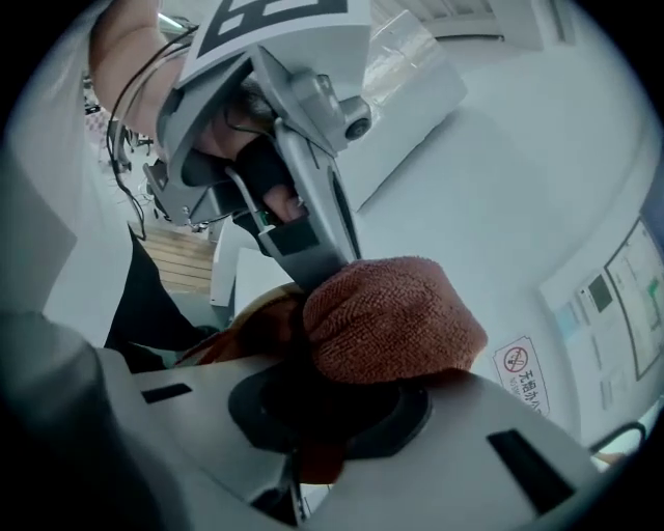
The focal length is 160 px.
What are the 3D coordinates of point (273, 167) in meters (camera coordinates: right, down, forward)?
(-0.029, -0.047, 0.066)

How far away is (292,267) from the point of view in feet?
0.296

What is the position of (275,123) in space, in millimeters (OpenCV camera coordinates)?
(-24, -58, 50)

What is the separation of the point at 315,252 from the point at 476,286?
474 millimetres

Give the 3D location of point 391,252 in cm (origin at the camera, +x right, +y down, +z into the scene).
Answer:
(21.1, -4.4, 55.6)

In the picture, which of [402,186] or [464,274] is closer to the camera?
[464,274]

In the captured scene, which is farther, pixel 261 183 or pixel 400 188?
pixel 400 188

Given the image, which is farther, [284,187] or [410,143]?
[410,143]

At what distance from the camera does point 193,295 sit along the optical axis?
3.042 ft

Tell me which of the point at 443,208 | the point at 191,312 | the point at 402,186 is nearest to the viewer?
the point at 443,208

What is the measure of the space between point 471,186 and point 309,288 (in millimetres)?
575

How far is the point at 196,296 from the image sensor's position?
0.934 m

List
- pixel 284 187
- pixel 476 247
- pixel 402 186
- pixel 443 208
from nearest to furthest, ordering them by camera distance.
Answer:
pixel 284 187, pixel 476 247, pixel 443 208, pixel 402 186

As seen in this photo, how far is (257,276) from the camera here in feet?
1.546

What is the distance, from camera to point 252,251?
0.492 metres

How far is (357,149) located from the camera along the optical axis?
44.9 cm

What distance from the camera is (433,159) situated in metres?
0.461

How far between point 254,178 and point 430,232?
0.528m

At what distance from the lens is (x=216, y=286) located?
30.16 inches

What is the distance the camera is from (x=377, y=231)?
0.615 m

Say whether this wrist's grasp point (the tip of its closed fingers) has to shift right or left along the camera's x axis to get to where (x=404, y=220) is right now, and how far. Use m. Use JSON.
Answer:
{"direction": "right", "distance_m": 0.261}

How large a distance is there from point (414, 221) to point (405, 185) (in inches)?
6.40

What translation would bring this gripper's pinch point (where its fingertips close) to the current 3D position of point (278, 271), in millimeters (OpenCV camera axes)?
(-183, -30, 415)

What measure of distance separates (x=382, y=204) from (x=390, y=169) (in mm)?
144

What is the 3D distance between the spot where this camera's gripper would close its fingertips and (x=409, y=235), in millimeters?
510

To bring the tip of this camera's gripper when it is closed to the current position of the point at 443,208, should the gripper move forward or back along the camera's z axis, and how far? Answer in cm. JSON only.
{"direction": "forward", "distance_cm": 32.4}

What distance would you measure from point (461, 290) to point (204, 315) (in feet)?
4.448
